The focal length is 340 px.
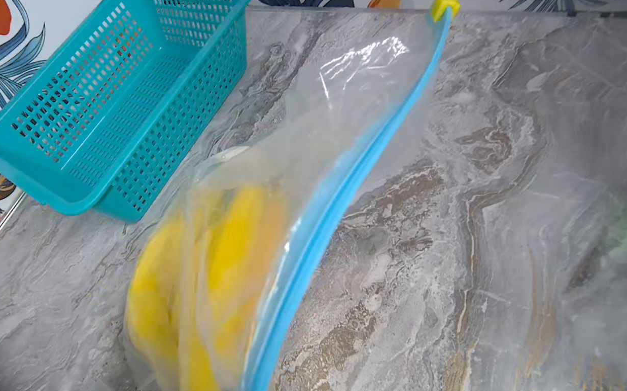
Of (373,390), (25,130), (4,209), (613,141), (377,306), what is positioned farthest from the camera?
(4,209)

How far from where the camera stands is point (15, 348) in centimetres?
33.8

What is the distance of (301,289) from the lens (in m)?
0.061

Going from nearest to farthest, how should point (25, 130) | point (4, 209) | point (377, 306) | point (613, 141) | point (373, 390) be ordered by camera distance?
point (373, 390) → point (377, 306) → point (613, 141) → point (25, 130) → point (4, 209)

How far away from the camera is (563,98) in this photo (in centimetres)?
41.6

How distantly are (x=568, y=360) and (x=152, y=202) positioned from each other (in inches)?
17.04

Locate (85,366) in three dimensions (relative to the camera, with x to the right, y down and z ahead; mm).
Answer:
(-247, 176, 320)

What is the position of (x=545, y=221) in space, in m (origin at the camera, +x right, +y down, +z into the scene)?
(0.201, 0.024, 0.352)

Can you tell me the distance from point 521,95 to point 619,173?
114 mm

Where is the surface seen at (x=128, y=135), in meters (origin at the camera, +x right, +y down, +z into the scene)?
(-0.286, -0.087, 0.486)

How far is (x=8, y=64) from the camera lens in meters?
0.448

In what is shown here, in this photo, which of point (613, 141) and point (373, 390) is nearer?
point (373, 390)

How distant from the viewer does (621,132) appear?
387mm

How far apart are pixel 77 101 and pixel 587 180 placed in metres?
0.631

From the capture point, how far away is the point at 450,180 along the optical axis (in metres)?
0.384

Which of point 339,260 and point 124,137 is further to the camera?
point 124,137

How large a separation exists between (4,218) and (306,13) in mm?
574

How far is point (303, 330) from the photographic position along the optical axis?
0.322m

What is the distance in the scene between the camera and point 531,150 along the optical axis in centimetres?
39.0

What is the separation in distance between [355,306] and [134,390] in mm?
235

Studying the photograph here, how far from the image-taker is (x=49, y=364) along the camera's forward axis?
325 millimetres

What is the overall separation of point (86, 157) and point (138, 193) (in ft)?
0.595
